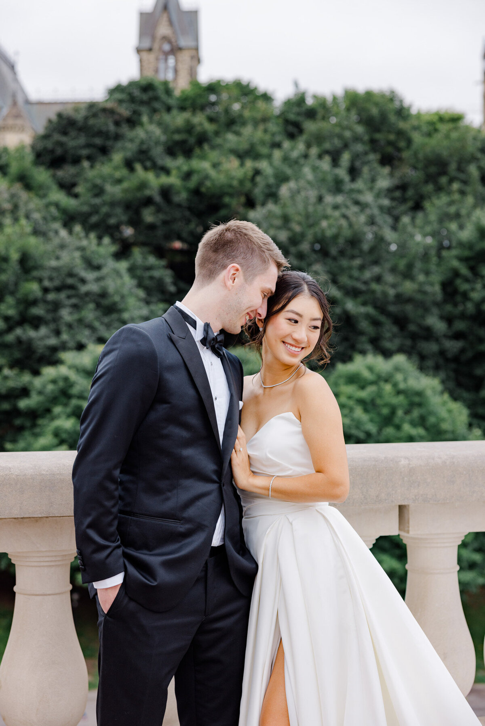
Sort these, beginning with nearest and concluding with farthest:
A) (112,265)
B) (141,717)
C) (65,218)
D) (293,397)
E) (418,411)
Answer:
(141,717) < (293,397) < (418,411) < (112,265) < (65,218)

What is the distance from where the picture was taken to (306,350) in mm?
2121

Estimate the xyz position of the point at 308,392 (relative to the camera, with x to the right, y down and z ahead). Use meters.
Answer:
(0.21, 0.09, 1.96)

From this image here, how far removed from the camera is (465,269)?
1891 centimetres

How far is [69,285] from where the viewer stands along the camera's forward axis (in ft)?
53.0

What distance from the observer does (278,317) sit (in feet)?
6.96

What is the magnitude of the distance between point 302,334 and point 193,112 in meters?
28.2

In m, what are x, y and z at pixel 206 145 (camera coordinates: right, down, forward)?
(-1.44, -8.74, 24.69)

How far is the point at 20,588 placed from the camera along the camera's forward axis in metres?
1.98

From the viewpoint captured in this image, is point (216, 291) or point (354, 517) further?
point (354, 517)

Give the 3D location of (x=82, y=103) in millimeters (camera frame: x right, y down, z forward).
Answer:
(-7373, -11938, 28312)

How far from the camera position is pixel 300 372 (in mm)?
2086

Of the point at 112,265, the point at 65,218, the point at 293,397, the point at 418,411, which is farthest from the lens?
the point at 65,218

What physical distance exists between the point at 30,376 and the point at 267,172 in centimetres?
1073

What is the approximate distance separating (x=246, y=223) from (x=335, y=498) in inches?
34.8

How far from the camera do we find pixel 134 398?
1.59 m

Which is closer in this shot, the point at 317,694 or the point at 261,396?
the point at 317,694

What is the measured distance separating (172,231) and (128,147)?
4.44 m

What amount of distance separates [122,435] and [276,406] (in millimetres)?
654

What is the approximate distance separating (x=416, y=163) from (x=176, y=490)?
2441 cm

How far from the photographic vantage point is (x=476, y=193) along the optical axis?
21578mm

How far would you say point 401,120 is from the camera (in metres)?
25.2

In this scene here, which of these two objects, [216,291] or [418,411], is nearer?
[216,291]
